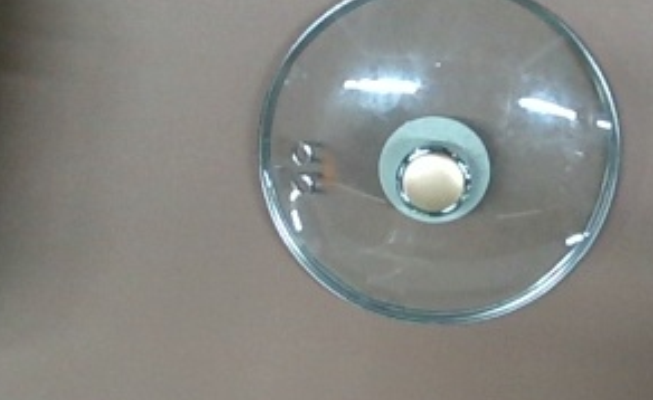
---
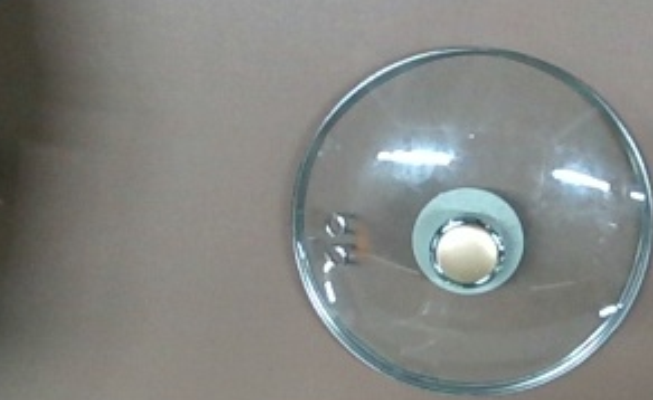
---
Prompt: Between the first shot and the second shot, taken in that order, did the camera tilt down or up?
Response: up

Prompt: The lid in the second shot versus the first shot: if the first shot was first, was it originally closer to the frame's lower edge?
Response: no

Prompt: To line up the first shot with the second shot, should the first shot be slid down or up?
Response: down

